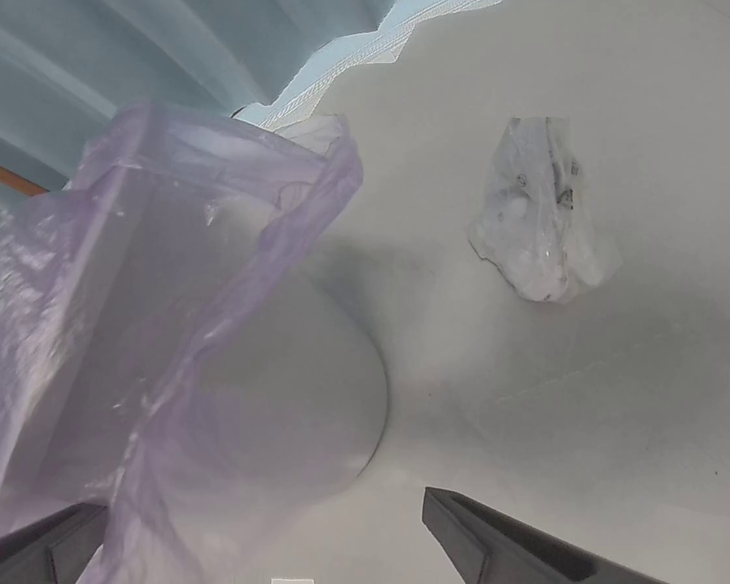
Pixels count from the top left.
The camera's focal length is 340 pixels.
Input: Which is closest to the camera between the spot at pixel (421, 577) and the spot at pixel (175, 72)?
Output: The spot at pixel (421, 577).
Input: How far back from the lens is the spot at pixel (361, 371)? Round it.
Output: 23 cm.
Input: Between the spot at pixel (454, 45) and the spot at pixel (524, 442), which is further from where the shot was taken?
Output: The spot at pixel (454, 45).
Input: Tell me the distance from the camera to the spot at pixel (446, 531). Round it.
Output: 8 cm.
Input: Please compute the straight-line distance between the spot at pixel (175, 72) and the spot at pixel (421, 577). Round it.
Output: 77 cm.
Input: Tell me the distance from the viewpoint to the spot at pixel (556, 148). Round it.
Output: 19 cm.
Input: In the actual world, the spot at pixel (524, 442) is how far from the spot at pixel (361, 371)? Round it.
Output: 12 cm.
